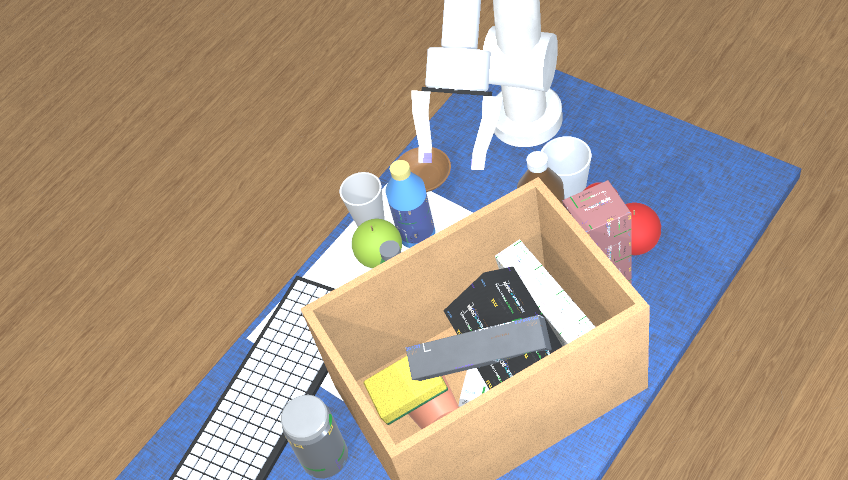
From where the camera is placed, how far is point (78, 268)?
2.935 metres

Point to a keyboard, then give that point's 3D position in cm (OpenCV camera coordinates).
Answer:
[259,396], at (-24.5, 23.3, 168.7)

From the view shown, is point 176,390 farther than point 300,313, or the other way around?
point 176,390

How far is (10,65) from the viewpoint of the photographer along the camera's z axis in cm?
343.5

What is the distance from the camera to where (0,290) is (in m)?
2.931

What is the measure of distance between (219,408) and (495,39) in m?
0.713

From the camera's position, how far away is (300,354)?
5.640 feet

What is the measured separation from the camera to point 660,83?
9.864ft

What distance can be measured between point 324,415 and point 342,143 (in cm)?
161.2

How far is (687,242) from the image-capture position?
69.02 inches

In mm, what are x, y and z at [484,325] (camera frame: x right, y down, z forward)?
(81, 115, 1519)

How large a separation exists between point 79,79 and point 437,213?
1873 millimetres

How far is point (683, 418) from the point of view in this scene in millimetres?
2443

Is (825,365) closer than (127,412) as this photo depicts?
Yes

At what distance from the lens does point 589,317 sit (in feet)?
5.448

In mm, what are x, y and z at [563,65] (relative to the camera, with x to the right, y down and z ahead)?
(381, -477, 3096)

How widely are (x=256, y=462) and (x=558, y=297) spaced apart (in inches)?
19.46
